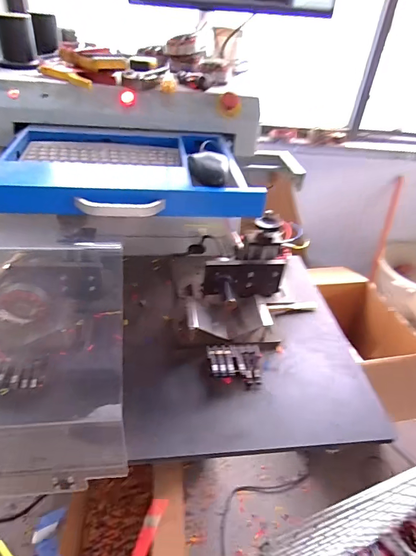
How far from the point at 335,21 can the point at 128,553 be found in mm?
2074

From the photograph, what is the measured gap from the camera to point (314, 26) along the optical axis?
1561mm

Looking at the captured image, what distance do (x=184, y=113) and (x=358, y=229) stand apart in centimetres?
144.7

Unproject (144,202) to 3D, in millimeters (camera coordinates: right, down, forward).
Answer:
(-102, -120, 596)

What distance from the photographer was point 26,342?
2.439 feet

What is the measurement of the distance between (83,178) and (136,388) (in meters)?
0.381

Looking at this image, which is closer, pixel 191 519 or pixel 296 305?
pixel 296 305

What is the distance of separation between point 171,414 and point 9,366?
0.318m

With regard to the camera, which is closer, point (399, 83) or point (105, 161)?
point (105, 161)

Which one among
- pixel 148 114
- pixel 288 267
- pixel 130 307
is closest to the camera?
pixel 148 114

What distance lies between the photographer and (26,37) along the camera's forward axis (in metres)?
0.851

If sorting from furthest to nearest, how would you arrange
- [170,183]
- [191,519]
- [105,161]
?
[191,519], [105,161], [170,183]

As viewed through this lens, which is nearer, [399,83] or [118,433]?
[118,433]

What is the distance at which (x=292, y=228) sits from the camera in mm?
1143

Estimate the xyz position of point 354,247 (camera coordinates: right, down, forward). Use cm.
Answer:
(79.6, -16.3, 202.0)

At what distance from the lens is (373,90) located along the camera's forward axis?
1896 millimetres

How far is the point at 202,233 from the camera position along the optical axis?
1.051 metres

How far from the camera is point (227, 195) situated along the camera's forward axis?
623 mm

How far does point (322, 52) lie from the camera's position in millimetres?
1593

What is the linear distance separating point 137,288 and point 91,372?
29.1 cm

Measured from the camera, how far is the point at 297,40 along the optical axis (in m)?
1.613

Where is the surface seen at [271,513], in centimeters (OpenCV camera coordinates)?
(21.3, 79.2, 125.2)

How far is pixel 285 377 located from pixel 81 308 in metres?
0.461
